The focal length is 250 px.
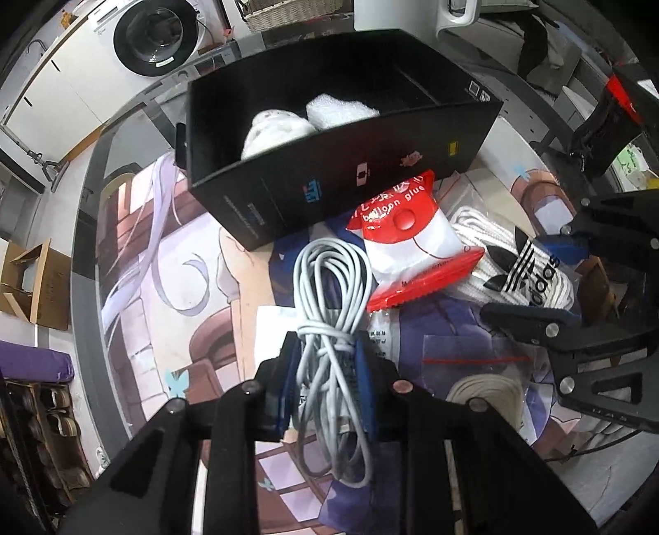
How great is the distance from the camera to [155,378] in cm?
14.0

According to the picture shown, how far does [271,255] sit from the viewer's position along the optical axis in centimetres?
15.8

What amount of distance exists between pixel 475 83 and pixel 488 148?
0.085 meters

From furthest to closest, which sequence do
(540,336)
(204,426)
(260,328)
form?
1. (260,328)
2. (540,336)
3. (204,426)

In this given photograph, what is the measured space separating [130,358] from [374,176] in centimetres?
21.7

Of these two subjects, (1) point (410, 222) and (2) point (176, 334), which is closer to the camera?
(1) point (410, 222)

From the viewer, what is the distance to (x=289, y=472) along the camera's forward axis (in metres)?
0.118

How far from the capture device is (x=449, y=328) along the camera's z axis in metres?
0.136

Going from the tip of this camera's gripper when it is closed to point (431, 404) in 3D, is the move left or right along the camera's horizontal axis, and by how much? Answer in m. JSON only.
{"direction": "right", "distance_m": 0.034}

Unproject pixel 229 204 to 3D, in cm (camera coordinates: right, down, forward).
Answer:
(-4.7, -3.3, 11.1)

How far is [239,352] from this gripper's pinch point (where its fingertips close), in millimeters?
56

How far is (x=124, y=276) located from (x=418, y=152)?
239 mm

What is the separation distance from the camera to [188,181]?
0.091 meters

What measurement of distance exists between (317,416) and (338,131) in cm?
12.4

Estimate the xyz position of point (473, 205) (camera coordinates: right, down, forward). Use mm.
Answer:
(103, -49, 154)

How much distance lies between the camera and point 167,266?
163mm

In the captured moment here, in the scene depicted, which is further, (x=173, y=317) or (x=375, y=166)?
(x=173, y=317)

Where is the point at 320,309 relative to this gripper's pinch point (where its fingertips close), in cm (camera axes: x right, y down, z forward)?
(-0.3, -1.7, -0.9)

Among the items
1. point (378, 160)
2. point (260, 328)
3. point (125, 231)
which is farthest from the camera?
point (125, 231)

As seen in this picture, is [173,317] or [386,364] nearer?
[386,364]

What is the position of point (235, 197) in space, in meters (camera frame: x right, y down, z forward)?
(-0.042, -0.036, 0.109)

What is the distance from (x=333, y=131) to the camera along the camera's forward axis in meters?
0.093

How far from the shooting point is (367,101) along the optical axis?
189mm

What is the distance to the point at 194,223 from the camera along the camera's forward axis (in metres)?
0.171

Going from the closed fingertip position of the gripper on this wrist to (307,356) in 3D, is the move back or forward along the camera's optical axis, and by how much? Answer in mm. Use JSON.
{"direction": "back", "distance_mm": 25}

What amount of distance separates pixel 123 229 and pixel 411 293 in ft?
0.810

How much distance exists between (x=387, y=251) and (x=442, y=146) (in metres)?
0.076
